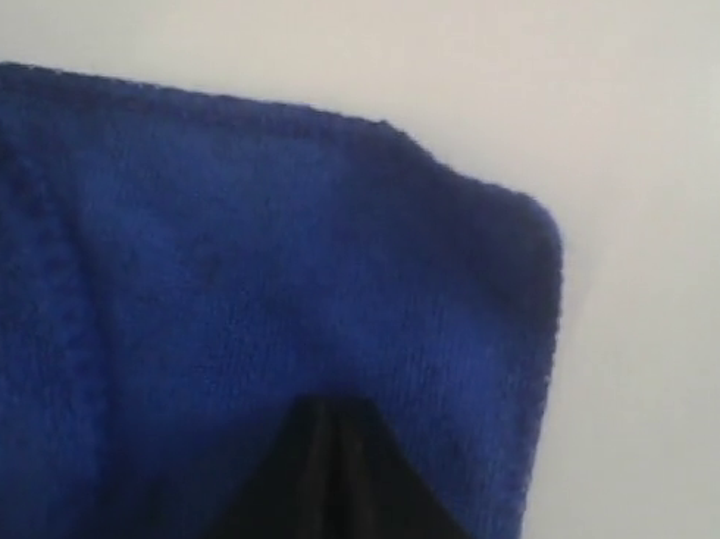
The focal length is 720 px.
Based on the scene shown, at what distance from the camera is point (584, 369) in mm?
128

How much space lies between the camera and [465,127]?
128 millimetres

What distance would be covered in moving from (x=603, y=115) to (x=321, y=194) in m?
0.051

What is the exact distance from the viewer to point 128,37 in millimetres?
127

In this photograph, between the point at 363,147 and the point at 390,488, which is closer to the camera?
the point at 390,488

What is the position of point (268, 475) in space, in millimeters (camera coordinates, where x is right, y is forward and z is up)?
(-11, 90, -25)

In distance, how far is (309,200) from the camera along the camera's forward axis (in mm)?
126

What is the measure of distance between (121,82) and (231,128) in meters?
0.022

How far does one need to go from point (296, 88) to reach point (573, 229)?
5.5cm

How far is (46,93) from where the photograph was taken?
12.7 centimetres

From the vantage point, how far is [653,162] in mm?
128

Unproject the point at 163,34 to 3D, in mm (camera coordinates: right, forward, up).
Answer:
(-35, 128, 42)

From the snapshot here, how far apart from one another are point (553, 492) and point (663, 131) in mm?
65

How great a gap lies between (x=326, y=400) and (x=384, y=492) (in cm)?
3.1

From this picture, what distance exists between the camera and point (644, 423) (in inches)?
5.02

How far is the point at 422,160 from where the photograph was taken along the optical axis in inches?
5.06

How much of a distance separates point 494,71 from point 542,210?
26 millimetres

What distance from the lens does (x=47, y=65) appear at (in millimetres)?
128

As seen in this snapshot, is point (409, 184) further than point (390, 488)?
Yes

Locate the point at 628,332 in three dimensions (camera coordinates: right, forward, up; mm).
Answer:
(46, 128, -11)

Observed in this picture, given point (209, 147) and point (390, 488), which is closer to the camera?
point (390, 488)
